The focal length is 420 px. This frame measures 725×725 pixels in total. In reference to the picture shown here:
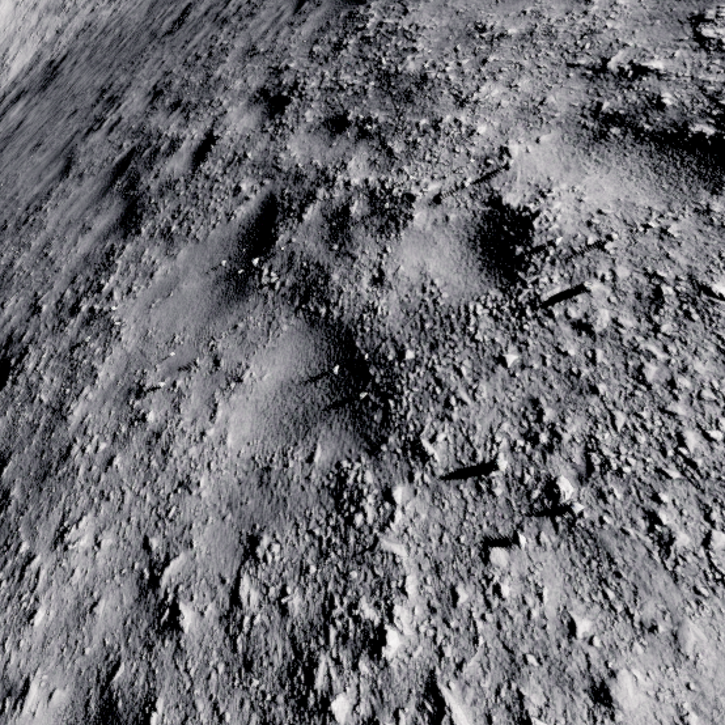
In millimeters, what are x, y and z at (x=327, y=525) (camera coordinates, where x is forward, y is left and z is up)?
(1967, 165, -760)

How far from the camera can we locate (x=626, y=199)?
7.29 feet

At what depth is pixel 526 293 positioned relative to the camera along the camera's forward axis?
216 centimetres

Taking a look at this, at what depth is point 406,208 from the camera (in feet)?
9.33

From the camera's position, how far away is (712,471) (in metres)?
1.53

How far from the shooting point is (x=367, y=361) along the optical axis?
7.68 feet

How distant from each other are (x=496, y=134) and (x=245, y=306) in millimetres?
2120

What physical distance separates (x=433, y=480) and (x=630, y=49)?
3111 millimetres

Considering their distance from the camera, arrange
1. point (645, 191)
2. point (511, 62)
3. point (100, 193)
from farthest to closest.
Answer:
point (100, 193)
point (511, 62)
point (645, 191)

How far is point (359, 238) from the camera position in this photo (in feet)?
9.46

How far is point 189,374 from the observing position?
288cm

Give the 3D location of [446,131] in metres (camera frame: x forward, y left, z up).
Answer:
(3.09, -0.62, 1.71)

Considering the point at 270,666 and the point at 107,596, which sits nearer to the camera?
the point at 270,666

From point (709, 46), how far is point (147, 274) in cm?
446

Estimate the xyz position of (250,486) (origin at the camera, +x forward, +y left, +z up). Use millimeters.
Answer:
(2238, 603, -661)

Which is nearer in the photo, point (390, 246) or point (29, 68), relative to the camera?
point (390, 246)

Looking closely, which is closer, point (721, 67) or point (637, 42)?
point (721, 67)

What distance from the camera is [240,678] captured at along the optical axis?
1787 millimetres

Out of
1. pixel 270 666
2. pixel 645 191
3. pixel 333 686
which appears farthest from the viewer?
pixel 645 191

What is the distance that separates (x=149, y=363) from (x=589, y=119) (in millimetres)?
3413

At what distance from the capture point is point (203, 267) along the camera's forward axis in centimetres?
351

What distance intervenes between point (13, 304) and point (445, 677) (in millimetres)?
6038

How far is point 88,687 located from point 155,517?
0.79 m
